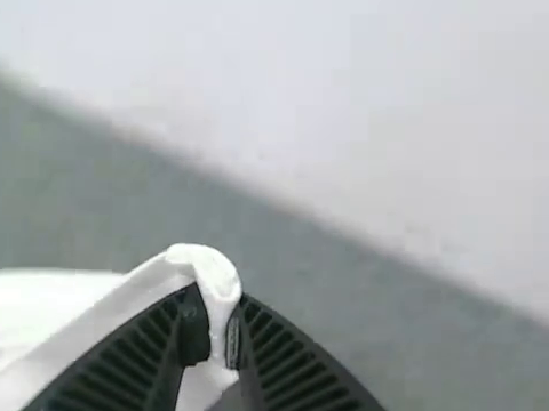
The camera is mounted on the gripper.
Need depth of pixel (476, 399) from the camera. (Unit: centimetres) ~47.2 centimetres
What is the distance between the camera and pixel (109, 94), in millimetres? ~520 millimetres
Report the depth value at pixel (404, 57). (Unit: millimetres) ~420 millimetres
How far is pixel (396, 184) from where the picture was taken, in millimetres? ~507 millimetres
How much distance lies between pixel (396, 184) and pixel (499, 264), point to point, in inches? ~5.6 inches
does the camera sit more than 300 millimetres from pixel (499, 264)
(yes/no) Yes
